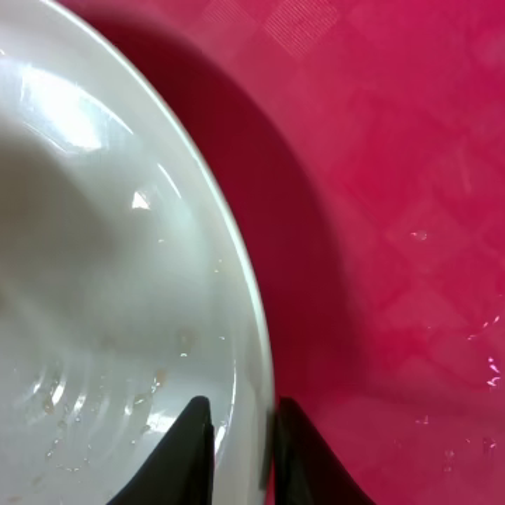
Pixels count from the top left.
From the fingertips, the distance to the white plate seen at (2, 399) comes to 8.0 cm.
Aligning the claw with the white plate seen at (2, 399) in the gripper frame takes 7.1 cm left and 2.3 cm down.
